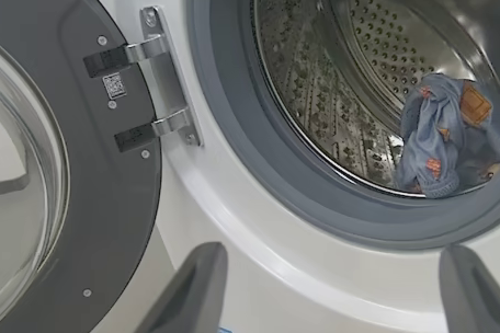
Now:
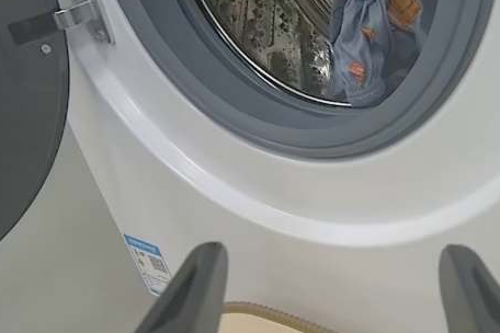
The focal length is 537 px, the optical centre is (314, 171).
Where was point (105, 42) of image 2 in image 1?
[194, 144]
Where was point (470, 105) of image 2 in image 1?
out of view
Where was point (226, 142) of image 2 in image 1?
[308, 235]
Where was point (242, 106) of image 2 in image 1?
[325, 201]
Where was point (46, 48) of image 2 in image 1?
[145, 154]
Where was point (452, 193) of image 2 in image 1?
out of view
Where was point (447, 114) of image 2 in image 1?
out of view
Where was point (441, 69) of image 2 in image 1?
out of view
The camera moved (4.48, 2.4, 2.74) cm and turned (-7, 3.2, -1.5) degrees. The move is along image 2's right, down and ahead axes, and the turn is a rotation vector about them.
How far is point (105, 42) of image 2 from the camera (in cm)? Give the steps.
In image 1: (194, 144)
Lens distortion: small
With the camera's turn undone = (194, 144) rotated by (7, -3.2, 1.5) degrees = (162, 73)
Parallax in x = 162 - 105 = 57 px
Pixels from centre = 162 - 314 = -152 px
Depth = (focal length * move right - pixels from centre * move ahead) / parallax = (537 * 4.48 - (-152) * 2.74) / 57 = (2405.76 - (-416.48)) / 57 = 2822.24 / 57 = 49.5 cm
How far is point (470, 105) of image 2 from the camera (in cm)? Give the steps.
In image 1: out of view, so can't triangulate
Depth by eye: about 34.4 cm
